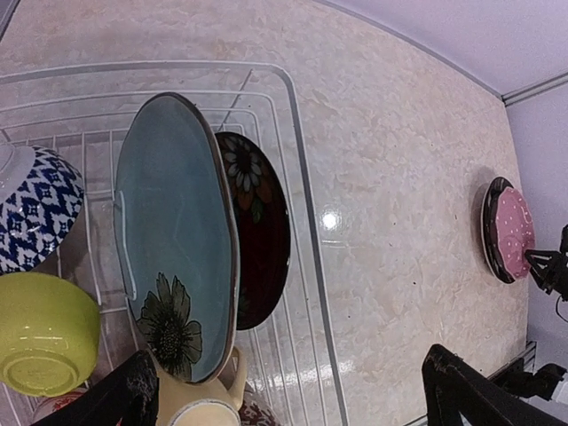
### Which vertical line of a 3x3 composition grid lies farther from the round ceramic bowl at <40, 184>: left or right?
right

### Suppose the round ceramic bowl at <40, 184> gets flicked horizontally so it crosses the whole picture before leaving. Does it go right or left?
right

